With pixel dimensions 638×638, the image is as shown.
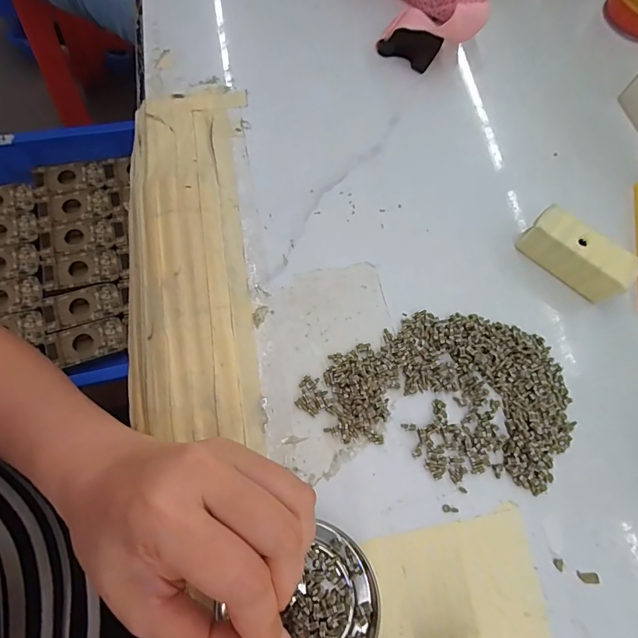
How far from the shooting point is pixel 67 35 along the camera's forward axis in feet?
3.857

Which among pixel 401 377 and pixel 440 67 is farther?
pixel 440 67

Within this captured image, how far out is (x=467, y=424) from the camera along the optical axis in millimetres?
245

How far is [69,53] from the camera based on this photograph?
1.237 meters

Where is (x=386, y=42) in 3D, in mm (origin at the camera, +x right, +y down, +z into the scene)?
(51, -216, 346)

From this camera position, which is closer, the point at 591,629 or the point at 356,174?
the point at 591,629

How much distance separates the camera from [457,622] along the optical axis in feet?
0.677

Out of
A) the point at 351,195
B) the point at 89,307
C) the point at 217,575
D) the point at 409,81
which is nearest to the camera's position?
the point at 217,575

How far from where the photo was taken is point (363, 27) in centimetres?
36.2

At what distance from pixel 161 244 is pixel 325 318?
11.6 centimetres

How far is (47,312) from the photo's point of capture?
0.514 metres

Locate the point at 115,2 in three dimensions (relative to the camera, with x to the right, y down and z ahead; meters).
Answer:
(-0.302, -0.461, 0.622)

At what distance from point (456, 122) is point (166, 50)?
0.753ft

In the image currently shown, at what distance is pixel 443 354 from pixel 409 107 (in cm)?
19.8

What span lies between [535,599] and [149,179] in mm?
343

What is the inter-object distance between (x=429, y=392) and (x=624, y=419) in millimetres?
123

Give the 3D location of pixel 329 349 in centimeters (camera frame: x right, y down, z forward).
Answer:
(0.6, 2.0, 25.5)

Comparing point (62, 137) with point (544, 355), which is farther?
point (62, 137)

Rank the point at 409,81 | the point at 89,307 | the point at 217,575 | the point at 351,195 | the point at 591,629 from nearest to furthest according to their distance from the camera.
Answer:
1. the point at 217,575
2. the point at 591,629
3. the point at 351,195
4. the point at 409,81
5. the point at 89,307

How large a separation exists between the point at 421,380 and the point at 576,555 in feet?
0.405

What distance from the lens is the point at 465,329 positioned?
0.857ft

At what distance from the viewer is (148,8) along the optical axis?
0.347m

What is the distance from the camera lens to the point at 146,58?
32.7cm
